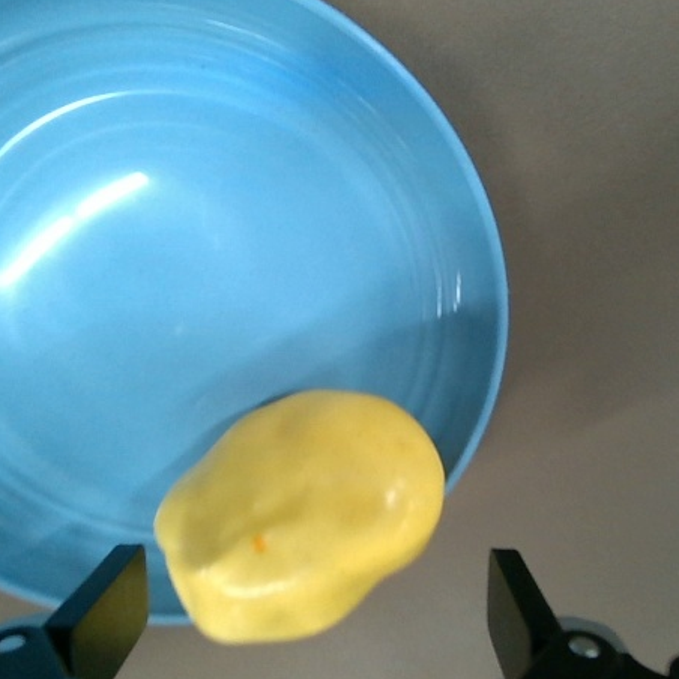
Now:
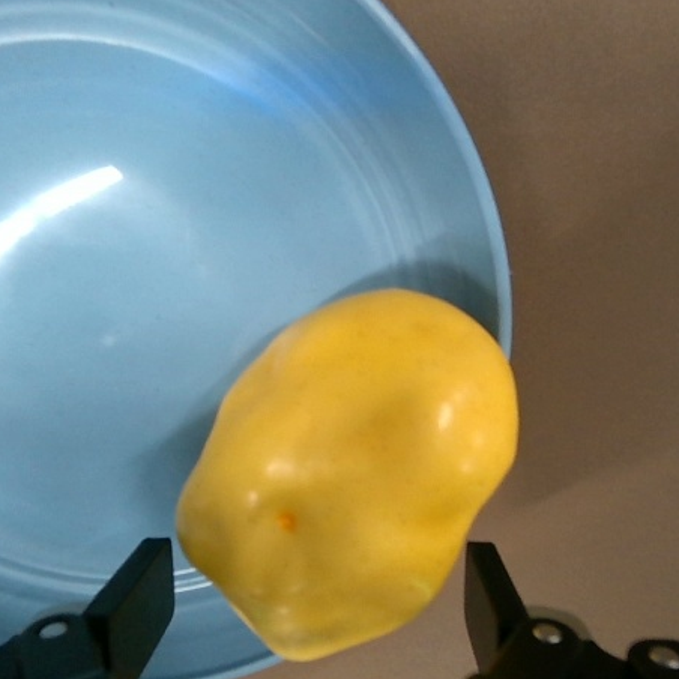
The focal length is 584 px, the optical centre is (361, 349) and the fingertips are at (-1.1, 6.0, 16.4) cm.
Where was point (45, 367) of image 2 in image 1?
[102, 334]
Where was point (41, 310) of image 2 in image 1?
[100, 287]
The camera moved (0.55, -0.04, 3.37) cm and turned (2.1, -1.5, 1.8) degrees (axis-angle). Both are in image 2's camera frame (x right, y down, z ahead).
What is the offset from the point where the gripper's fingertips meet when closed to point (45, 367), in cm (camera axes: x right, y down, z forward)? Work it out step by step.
Match in image 1: (102, 334)
Lens distortion: small
With the camera's turn undone = (102, 334) rotated by (-2.1, 1.5, -1.8) degrees = (120, 363)
Shift in x = 120 − 45 = 75 px
Pixels from centre = 120 − 361 = -241 px
Depth = (focal length × move right − pixels from centre × move ahead) / shift = (584 × 0.55 − (-241) × 3.37) / 75 = (321.2 − (-812.17)) / 75 = 1133.37 / 75 = 15.1 cm
Right of the camera = (x − centre x) × depth / focal length = (45 − 361) × 15.1 / 584 = -8.2 cm
Down from the camera = (y − centre y) × depth / focal length = (367 − 349) × 15.1 / 584 = 0.5 cm
Offset = (right, down, depth) − fingertips = (-8.2, 0.5, 15.1) − (-1.1, 6.0, 16.4) = (-7.1, -5.5, -1.3) cm
If I closed now, would that point be between the fingertips? no
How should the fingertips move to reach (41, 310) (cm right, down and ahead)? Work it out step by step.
Match in image 1: (100, 287)
Lens distortion: small
With the camera's turn undone = (100, 287) rotated by (-2.1, 1.5, -1.8) degrees = (117, 317)
Shift in x = 117 − 41 = 76 px
Pixels from centre = 117 − 361 = -244 px
Depth = (focal length × move right − pixels from centre × move ahead) / shift = (584 × 0.55 − (-244) × 3.37) / 76 = (321.2 − (-822.28)) / 76 = 1143.48 / 76 = 15.0 cm
Right of the camera = (x − centre x) × depth / focal length = (41 − 361) × 15.0 / 584 = -8.2 cm
Down from the camera = (y − centre y) × depth / focal length = (310 − 349) × 15.0 / 584 = -1.0 cm
Offset = (right, down, depth) − fingertips = (-8.2, -1.0, 15.0) − (-1.1, 6.0, 16.4) = (-7.1, -7.0, -1.4) cm
If I closed now, would that point be between the fingertips? no
